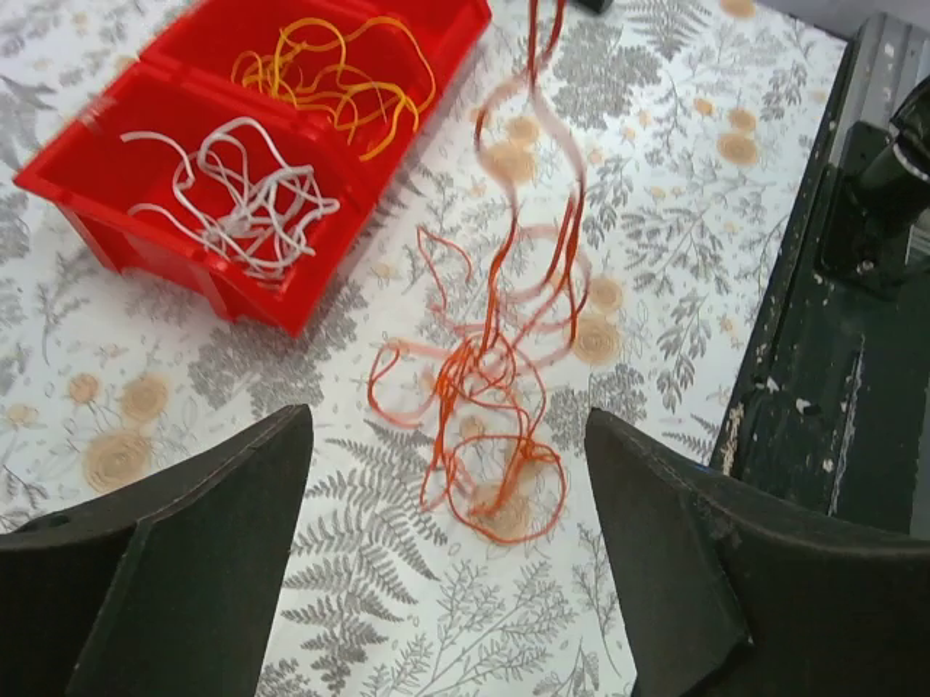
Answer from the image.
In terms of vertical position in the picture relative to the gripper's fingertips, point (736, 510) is further down.
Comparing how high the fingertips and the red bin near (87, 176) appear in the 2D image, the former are lower.
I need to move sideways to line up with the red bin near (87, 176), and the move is 23.7 centimeters left.
